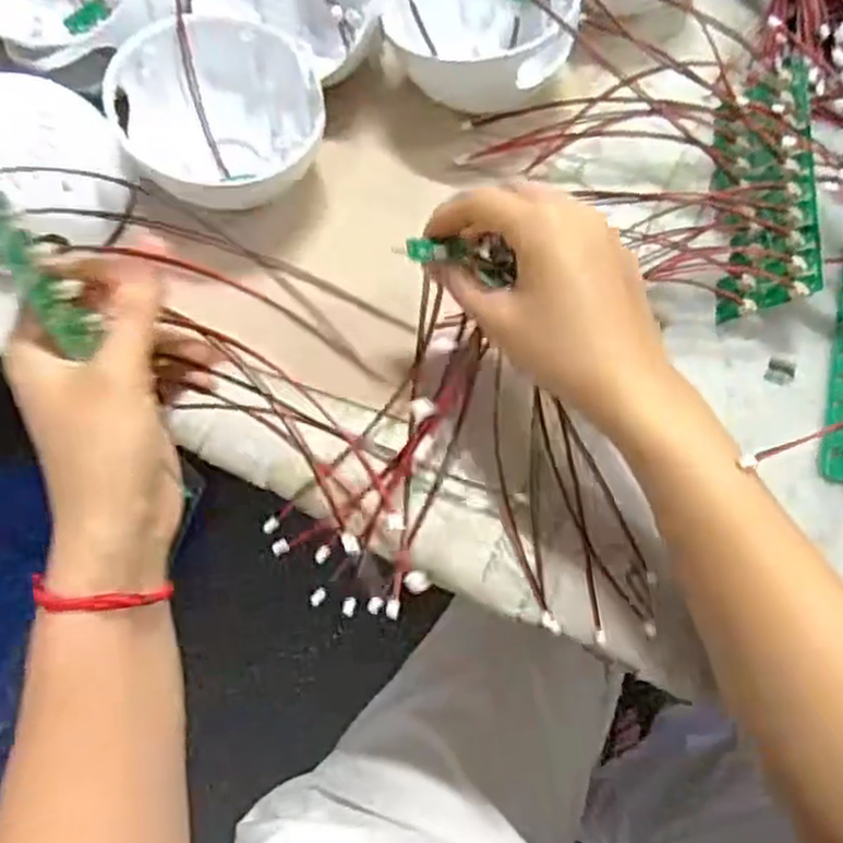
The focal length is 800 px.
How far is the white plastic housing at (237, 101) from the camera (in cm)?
47.8
